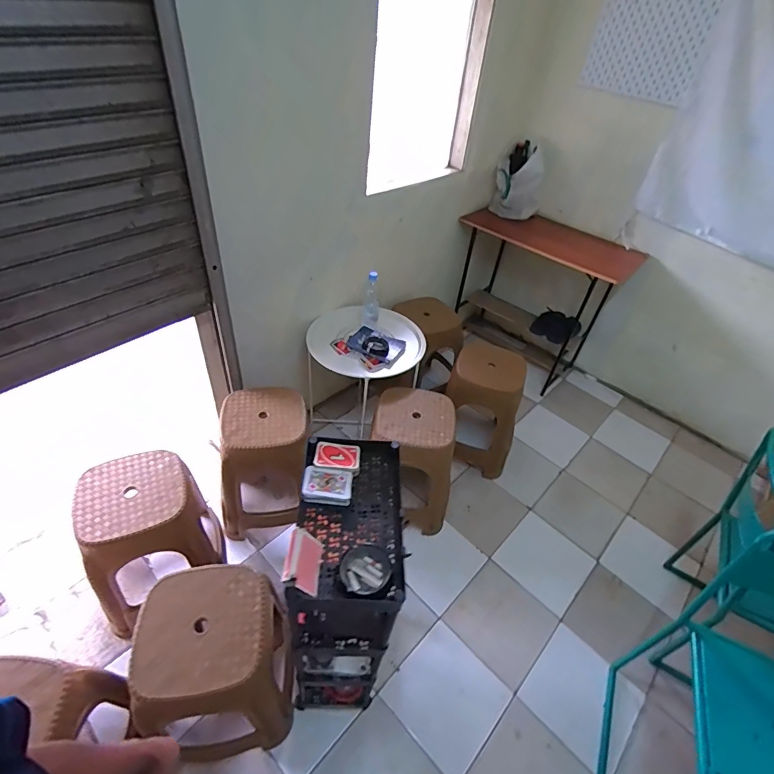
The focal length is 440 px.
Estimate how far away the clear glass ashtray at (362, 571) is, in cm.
74.2
